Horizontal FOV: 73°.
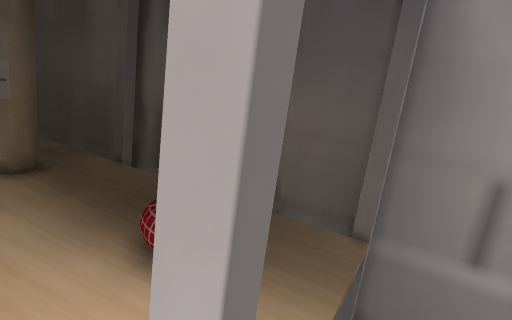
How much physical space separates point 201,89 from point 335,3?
75.8cm

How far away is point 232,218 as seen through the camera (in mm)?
134

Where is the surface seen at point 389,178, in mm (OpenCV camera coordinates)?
(306, 42, 789)

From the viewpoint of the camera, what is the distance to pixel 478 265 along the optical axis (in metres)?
0.73

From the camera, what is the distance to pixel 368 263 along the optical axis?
2.767 feet

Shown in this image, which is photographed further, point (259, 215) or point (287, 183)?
point (287, 183)

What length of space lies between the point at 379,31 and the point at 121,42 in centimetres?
70.7

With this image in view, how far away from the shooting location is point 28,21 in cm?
81.2

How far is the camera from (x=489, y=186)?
0.70 meters

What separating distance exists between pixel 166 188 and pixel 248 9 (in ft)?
0.26

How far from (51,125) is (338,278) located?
123.3 cm

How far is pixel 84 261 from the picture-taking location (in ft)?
1.81

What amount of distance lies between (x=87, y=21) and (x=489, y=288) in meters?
1.36

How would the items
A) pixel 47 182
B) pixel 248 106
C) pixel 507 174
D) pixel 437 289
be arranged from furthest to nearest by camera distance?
pixel 47 182 > pixel 437 289 > pixel 507 174 > pixel 248 106

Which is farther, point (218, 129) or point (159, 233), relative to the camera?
point (159, 233)

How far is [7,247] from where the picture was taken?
56.2 cm

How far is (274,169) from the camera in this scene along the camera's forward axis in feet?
0.52

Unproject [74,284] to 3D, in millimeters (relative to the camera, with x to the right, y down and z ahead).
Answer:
(-261, 179, 496)

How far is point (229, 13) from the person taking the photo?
0.393 feet

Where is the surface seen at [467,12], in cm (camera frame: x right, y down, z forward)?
(41.3, -28.8, 67.3)

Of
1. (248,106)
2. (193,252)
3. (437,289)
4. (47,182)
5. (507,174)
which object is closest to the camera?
(248,106)

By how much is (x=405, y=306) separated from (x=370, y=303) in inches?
3.18

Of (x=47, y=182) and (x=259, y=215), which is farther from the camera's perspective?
(x=47, y=182)
